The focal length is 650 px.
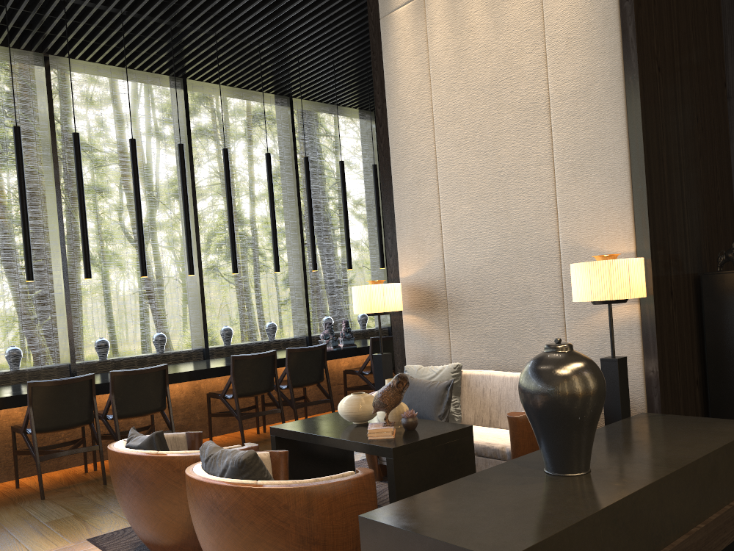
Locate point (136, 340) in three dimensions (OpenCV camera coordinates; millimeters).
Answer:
(-2533, 714, 7089)

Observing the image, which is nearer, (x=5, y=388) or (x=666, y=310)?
(x=666, y=310)

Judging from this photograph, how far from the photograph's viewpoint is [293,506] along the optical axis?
2231 mm

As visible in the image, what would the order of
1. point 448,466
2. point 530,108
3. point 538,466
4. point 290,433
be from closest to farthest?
1. point 538,466
2. point 448,466
3. point 290,433
4. point 530,108

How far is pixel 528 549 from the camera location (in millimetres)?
1685

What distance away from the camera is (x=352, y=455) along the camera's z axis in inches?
160

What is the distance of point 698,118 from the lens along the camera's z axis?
13.6 ft

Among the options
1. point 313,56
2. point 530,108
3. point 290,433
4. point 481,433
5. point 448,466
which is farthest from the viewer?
point 313,56

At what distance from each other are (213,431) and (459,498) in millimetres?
4539

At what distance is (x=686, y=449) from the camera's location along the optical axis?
100 inches

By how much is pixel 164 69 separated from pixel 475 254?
4.68 metres

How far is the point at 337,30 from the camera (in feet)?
22.0

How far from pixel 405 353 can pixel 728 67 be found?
405cm

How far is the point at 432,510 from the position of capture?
2044 mm

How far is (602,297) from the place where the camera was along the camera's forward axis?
3.36 meters

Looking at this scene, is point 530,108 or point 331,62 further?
point 331,62

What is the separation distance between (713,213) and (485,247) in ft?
4.73

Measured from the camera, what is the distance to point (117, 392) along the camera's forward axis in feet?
16.2

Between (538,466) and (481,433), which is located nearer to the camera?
(538,466)

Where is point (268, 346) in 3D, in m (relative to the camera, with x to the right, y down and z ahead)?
(-1.25, 0.90, 8.21)

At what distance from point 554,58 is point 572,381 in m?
2.50

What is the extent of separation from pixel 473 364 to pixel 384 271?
16.7 feet

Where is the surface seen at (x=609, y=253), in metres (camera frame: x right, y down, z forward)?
(1.41, -0.12, 3.80)
